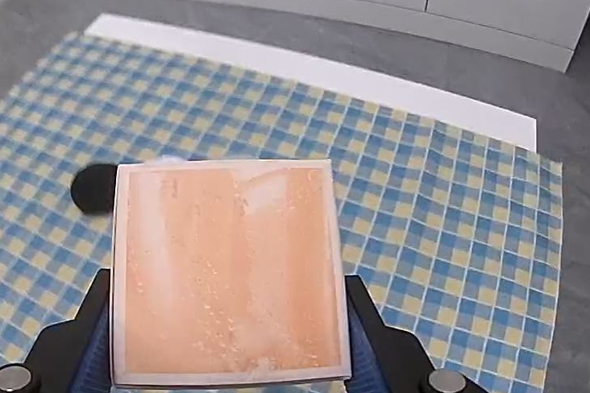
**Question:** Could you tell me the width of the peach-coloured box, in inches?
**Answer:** about 1.9 inches

